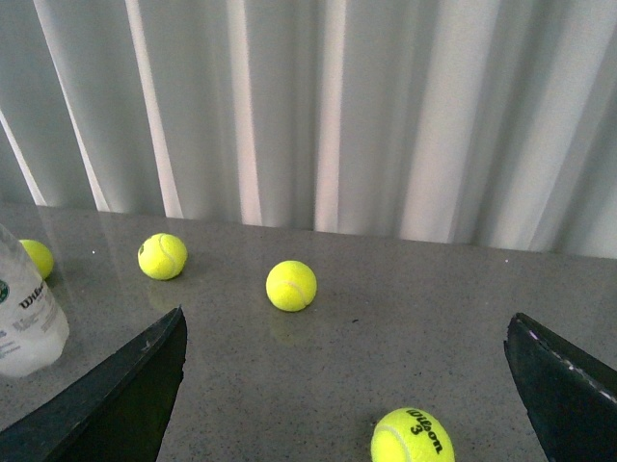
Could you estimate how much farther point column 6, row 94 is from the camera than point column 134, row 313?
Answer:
128 mm
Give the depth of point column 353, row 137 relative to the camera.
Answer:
609 mm
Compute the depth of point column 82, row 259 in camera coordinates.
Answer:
614 mm
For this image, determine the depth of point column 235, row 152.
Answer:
670 mm
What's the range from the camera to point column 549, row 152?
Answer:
587 mm
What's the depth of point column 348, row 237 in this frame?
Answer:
700 mm
